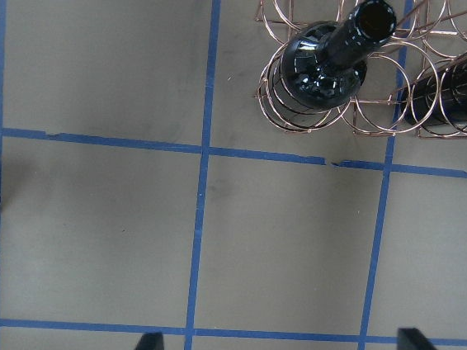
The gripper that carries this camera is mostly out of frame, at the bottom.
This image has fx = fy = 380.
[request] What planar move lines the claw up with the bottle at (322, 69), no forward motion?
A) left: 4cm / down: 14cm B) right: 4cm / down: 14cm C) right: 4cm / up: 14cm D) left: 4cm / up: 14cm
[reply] C)
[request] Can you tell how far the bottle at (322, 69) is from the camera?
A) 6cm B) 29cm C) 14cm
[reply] B)
